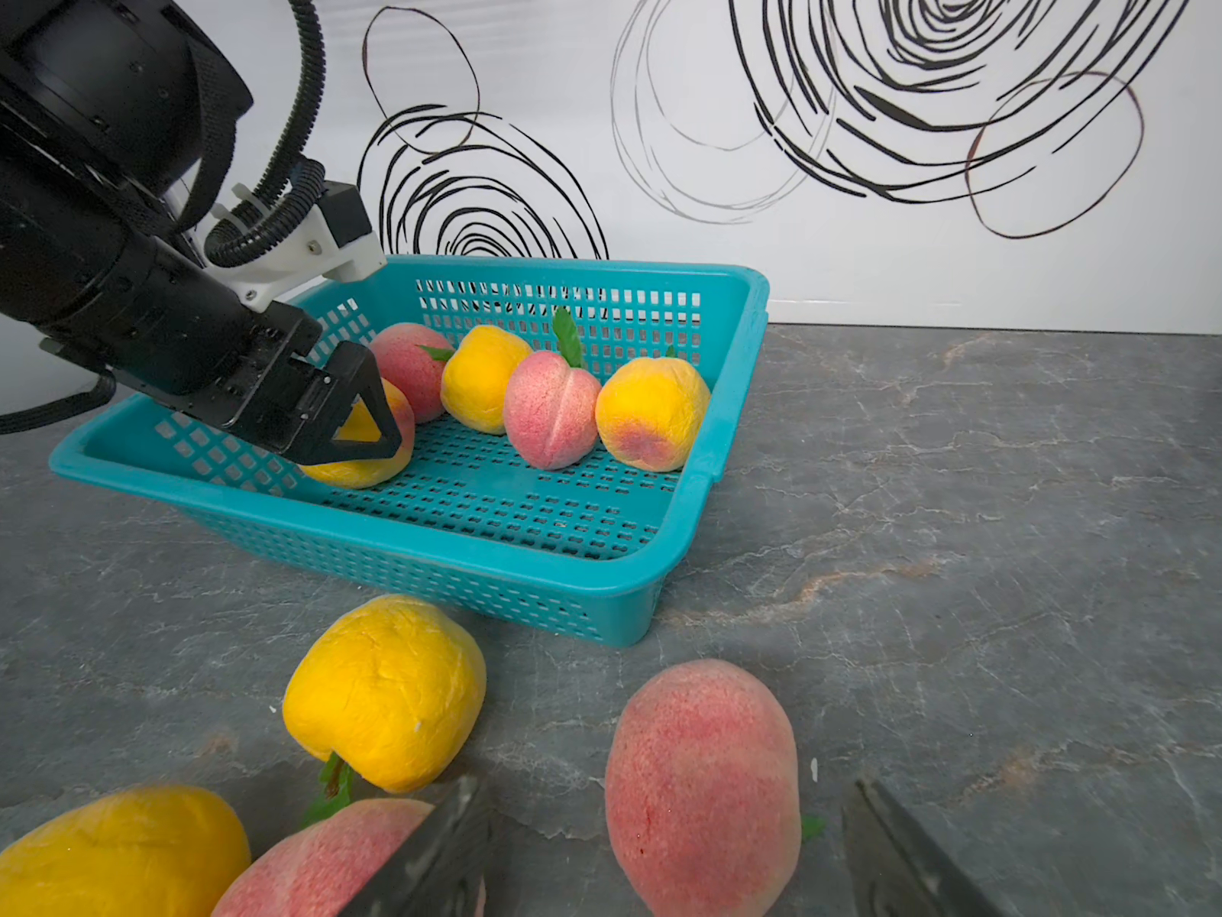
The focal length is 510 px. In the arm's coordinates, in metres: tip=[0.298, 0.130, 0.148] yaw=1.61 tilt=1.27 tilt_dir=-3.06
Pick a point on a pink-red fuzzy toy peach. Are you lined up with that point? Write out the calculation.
Pink-red fuzzy toy peach: at (700, 766)
Spot straight below the gripper: (720, 863)
Offset right in the image ~ -0.005 m
Offset up in the image ~ 0.023 m
Image right, in the arm's axes = (cos(yaw), sin(yaw)) = (cos(1.61), sin(1.61)) = (-0.039, 0.999)
Image up, in the arm's axes = (-sin(yaw), cos(yaw)) = (-0.999, -0.039)
Move = offset right * image right + offset up * image up = -0.005 * (-0.039, 0.999) + 0.023 * (-0.999, -0.039) = (-0.023, -0.006) m
Target = tip + move = (0.298, 0.130) + (-0.023, -0.006) = (0.275, 0.124) m
Distance to move = sqrt((-0.023)**2 + (-0.006)**2) = 0.024 m
Lined up (within 0.02 m)? 0.024 >= 0.02, so no
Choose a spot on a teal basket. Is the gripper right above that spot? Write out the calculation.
Teal basket: at (461, 504)
Spot straight below the gripper: (720, 863)
Offset right in the image ~ -0.174 m
Offset up in the image ~ 0.207 m
Image right, in the arm's axes = (cos(yaw), sin(yaw)) = (cos(1.61), sin(1.61)) = (-0.039, 0.999)
Image up, in the arm's axes = (-sin(yaw), cos(yaw)) = (-0.999, -0.039)
Move = offset right * image right + offset up * image up = -0.174 * (-0.039, 0.999) + 0.207 * (-0.999, -0.039) = (-0.200, -0.182) m
Target = tip + move = (0.298, 0.130) + (-0.200, -0.182) = (0.098, -0.052) m
Distance to move = sqrt((-0.200)**2 + (-0.182)**2) = 0.270 m
Lined up (within 0.02 m)? 0.270 >= 0.02, so no
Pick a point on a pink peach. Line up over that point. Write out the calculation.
Pink peach: at (405, 364)
Spot straight below the gripper: (720, 863)
Offset right in the image ~ -0.223 m
Offset up in the image ~ 0.294 m
Image right, in the arm's axes = (cos(yaw), sin(yaw)) = (cos(1.61), sin(1.61)) = (-0.039, 0.999)
Image up, in the arm's axes = (-sin(yaw), cos(yaw)) = (-0.999, -0.039)
Move = offset right * image right + offset up * image up = -0.223 * (-0.039, 0.999) + 0.294 * (-0.999, -0.039) = (-0.285, -0.234) m
Target = tip + move = (0.298, 0.130) + (-0.285, -0.234) = (0.013, -0.104) m
Distance to move = sqrt((-0.285)**2 + (-0.234)**2) = 0.369 m
Lined up before the move (within 0.02 m)? 0.369 >= 0.02, so no
